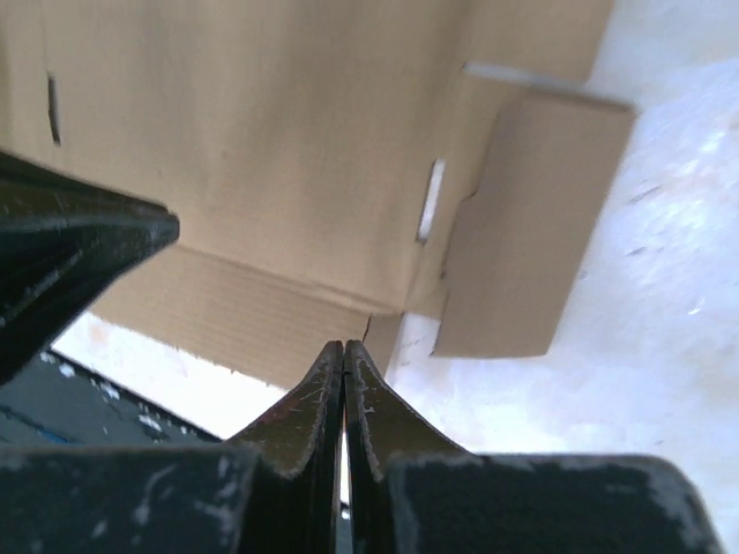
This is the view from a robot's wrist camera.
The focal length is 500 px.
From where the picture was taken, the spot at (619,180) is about 15.9 cm away.
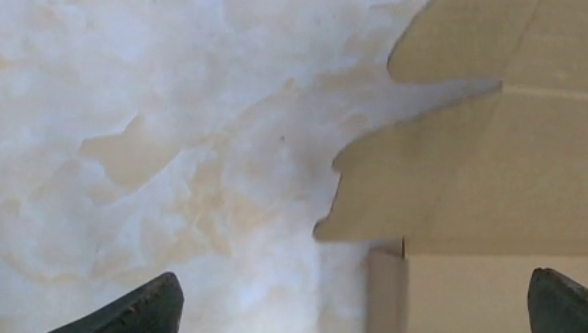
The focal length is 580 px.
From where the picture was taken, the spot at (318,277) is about 27.8 cm away.
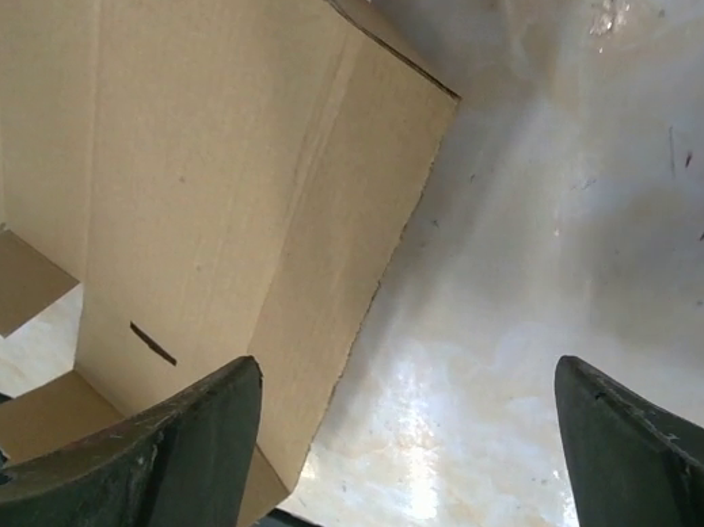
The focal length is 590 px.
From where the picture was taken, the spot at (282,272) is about 21.1 cm away.
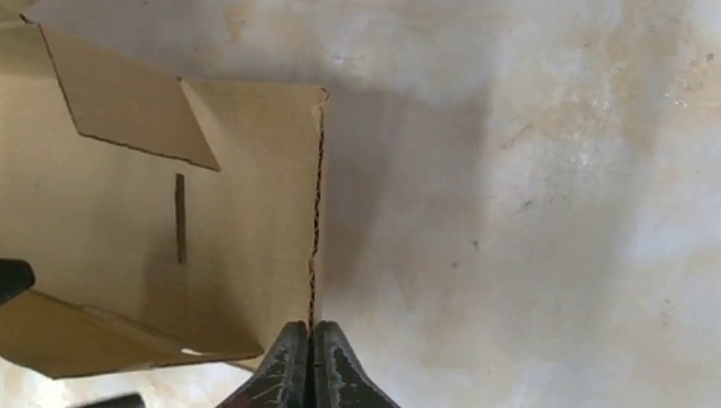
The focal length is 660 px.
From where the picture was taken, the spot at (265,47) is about 21.1 cm away.
